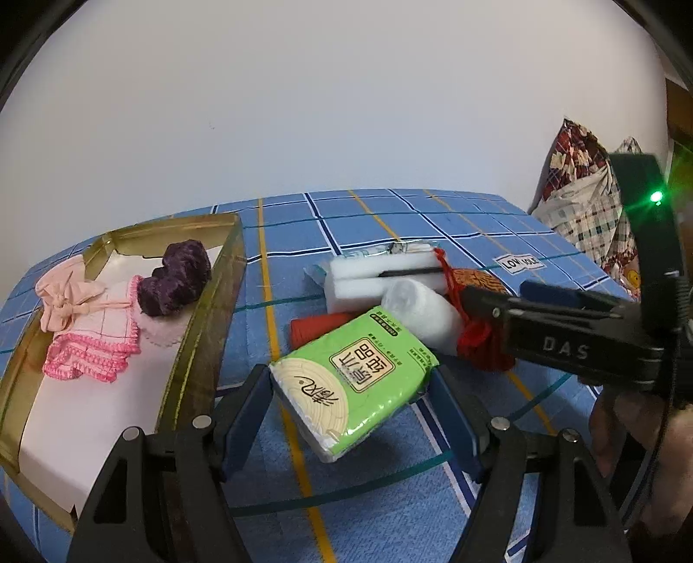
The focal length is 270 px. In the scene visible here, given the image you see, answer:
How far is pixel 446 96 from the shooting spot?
1.201ft

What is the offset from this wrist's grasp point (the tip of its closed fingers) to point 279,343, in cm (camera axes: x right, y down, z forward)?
(-5.2, 0.2, 6.4)

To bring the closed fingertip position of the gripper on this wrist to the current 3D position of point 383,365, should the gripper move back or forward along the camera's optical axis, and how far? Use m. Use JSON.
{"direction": "back", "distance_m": 0.023}

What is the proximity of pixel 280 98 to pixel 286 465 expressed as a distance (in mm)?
434

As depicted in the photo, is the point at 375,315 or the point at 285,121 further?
the point at 285,121

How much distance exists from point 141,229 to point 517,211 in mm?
661

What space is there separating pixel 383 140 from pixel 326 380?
1.418 ft

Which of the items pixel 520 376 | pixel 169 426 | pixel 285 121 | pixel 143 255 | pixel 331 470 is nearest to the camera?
pixel 169 426

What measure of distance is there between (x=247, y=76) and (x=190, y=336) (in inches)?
14.55

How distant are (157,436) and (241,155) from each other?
1.316 ft

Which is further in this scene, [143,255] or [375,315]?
[143,255]

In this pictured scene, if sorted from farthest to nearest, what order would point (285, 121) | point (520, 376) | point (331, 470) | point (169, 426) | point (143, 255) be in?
1. point (285, 121)
2. point (143, 255)
3. point (520, 376)
4. point (331, 470)
5. point (169, 426)

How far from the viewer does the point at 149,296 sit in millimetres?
137

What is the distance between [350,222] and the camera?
0.334 meters

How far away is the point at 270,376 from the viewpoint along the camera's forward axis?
4.12 inches

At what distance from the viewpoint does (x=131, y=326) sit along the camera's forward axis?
15.6cm

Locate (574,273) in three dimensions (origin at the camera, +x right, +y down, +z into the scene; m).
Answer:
(0.359, -0.034, 0.307)

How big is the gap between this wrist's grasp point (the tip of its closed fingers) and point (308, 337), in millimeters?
51

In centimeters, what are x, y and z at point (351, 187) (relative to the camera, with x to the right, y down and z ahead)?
(0.7, -19.1, 44.8)

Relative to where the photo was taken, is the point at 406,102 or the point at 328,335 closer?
the point at 328,335

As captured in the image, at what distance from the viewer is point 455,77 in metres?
0.340

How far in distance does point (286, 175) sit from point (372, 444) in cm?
40.0

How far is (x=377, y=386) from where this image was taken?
101 mm

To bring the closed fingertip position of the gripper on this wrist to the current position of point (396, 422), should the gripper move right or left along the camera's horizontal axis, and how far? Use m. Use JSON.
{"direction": "right", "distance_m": 0.030}

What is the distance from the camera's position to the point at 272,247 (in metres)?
0.287

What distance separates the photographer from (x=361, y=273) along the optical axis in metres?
0.167

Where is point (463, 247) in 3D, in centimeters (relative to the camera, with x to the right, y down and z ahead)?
(14.7, -6.0, 31.3)
